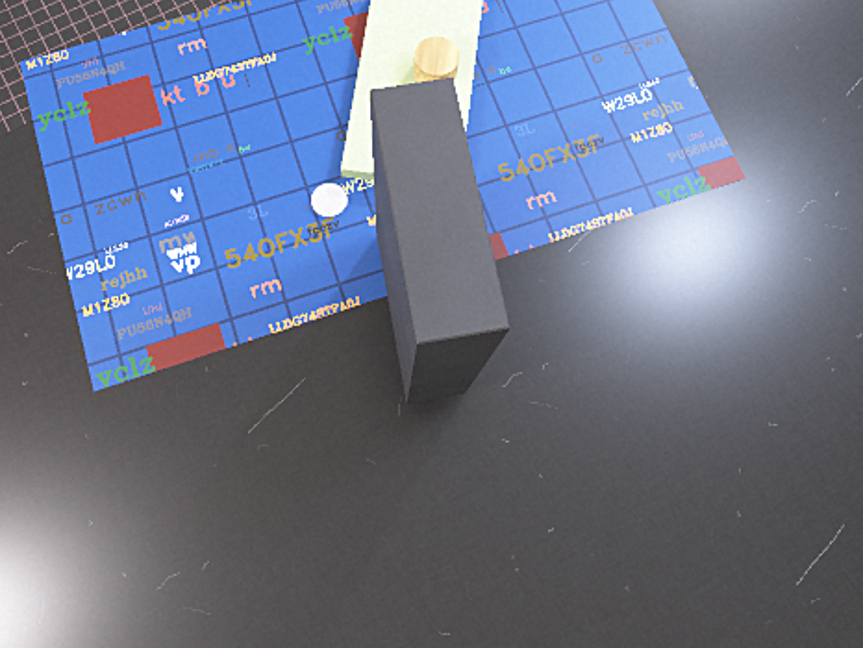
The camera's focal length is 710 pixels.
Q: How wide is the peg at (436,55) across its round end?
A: about 3.1 centimeters
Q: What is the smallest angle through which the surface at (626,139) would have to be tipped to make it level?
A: about 0 deg
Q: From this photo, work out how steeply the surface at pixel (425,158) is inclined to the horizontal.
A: about 0 deg
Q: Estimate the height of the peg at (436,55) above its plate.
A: about 1.8 centimeters
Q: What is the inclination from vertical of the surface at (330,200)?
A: about 90 deg
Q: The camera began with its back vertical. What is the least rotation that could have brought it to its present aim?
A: about 76 deg
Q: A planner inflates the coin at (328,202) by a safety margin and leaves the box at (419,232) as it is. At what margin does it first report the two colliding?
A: about 2.9 centimeters
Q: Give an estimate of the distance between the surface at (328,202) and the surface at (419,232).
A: about 20.4 centimeters
